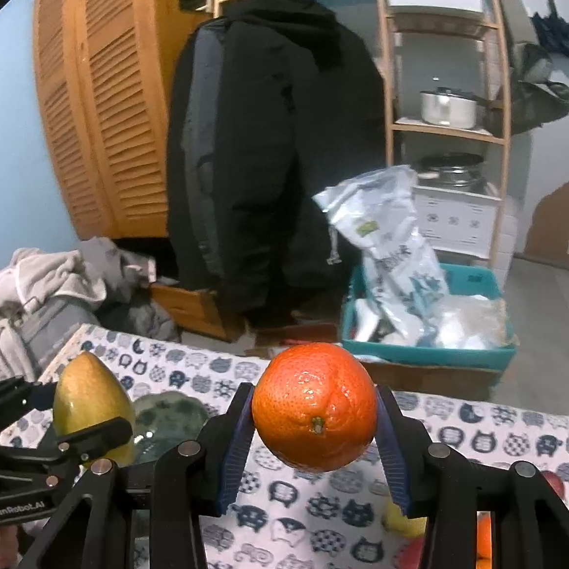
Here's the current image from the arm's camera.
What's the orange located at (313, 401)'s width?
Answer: Roughly 4.2 cm.
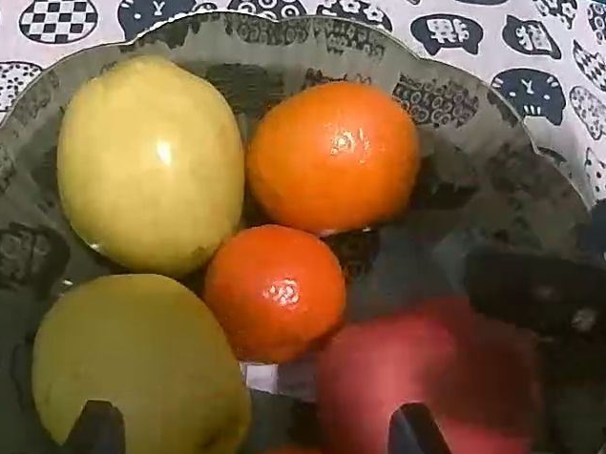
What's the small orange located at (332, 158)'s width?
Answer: Roughly 6.4 cm.
